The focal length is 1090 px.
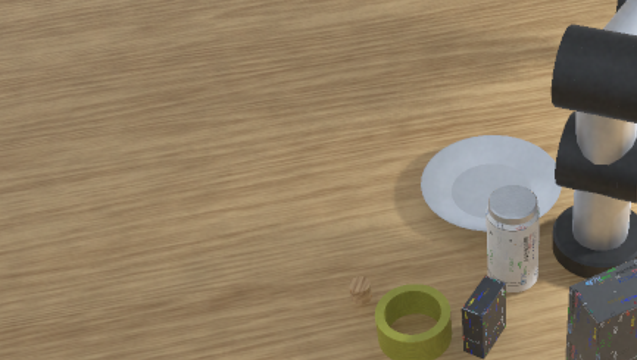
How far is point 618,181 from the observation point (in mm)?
1371

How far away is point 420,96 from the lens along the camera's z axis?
72.44 inches

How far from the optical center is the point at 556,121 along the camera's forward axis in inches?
68.91

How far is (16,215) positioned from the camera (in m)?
1.744

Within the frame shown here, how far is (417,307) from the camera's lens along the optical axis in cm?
148.2

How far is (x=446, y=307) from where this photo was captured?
1430 millimetres

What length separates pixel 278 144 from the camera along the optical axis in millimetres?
1792

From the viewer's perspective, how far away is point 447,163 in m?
1.687
